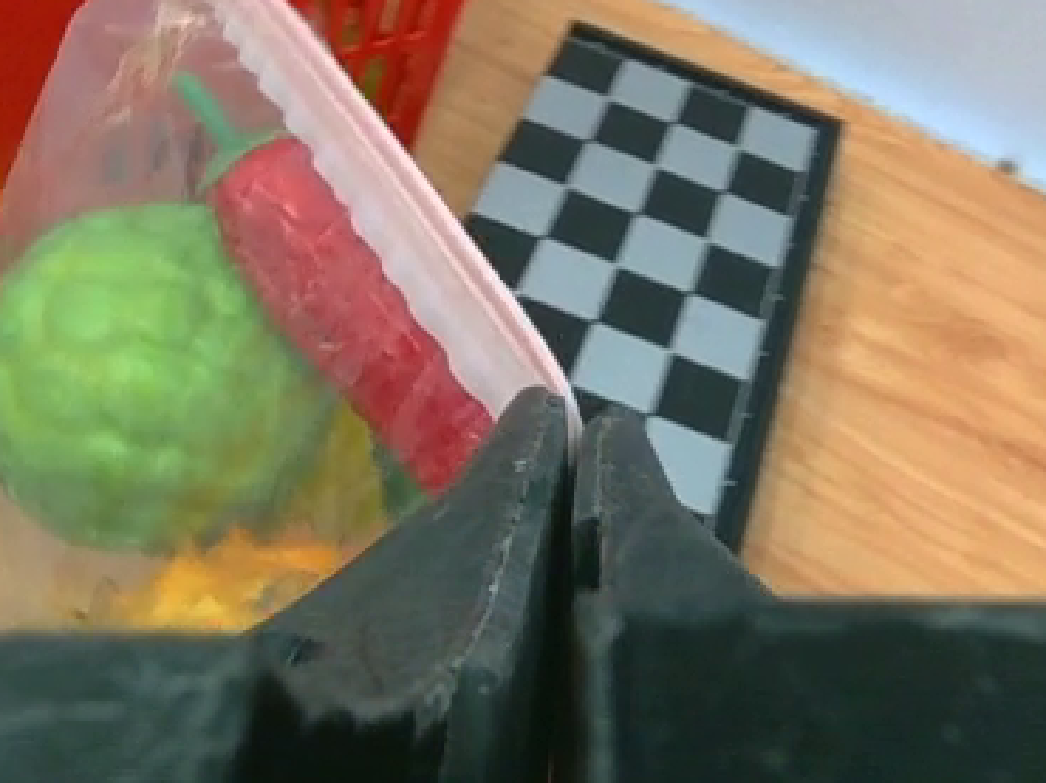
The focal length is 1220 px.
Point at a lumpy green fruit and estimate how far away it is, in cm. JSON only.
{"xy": [139, 405], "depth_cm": 21.9}
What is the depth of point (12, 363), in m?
0.22
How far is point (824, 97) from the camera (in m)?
0.73
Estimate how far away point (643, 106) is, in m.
0.63
